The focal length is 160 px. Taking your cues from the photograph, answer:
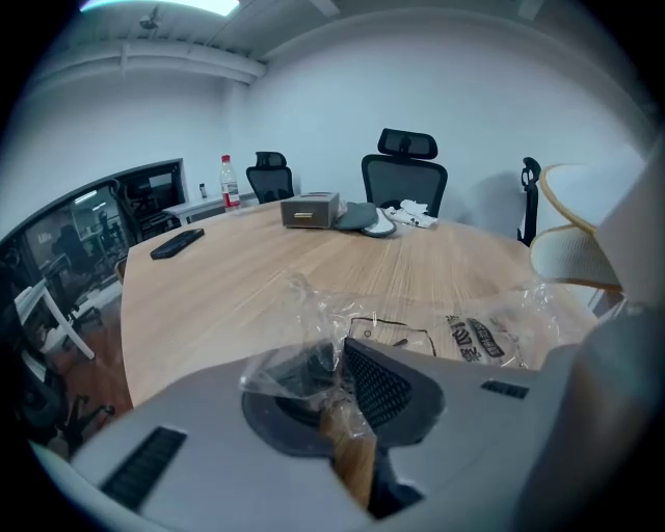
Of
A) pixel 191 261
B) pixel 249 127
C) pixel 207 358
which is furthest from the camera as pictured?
pixel 249 127

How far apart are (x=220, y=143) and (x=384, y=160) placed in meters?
2.447

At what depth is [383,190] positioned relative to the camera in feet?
2.773

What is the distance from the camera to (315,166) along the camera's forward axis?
4.903 ft

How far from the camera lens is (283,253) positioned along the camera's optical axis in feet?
0.841

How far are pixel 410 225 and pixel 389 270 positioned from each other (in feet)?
0.930

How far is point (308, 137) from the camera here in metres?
1.377

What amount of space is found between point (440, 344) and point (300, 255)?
21.8 centimetres

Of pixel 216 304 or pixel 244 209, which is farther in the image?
pixel 244 209

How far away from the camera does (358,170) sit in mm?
1338

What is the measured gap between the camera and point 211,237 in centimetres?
32.8

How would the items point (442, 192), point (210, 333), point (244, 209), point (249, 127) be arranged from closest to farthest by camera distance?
point (210, 333) → point (244, 209) → point (442, 192) → point (249, 127)

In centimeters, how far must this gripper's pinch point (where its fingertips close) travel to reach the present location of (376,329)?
3.5

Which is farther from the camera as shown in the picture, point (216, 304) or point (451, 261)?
point (451, 261)

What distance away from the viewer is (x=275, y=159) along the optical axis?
1.331 m

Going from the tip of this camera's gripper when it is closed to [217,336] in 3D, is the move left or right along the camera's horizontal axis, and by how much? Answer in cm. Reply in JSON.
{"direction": "left", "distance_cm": 11.2}

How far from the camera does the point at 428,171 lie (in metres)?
0.780

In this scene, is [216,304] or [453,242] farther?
[453,242]

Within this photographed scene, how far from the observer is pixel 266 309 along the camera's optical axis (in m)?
0.148

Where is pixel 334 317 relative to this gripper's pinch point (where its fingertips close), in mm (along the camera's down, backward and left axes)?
(-4, -31, 8)

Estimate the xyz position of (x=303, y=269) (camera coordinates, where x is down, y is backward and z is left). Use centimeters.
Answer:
(0.7, -21.4, 4.2)

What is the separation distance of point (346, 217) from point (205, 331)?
0.335 metres

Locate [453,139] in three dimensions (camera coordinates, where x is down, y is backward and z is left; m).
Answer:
(-0.987, -0.862, -0.939)

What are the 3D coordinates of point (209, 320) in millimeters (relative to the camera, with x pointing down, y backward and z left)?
(56, -128, 125)

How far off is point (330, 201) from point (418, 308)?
28.7cm

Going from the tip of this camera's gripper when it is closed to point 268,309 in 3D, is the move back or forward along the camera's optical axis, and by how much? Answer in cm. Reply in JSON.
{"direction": "forward", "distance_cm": 3.8}

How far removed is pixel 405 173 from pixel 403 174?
0.050 feet
